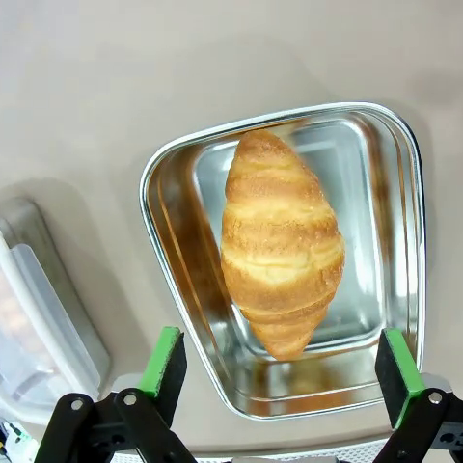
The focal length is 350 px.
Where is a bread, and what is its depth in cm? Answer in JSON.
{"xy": [283, 243], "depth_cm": 16.8}
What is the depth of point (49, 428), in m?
0.071
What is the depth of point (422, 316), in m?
0.175
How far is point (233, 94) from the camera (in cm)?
18.2
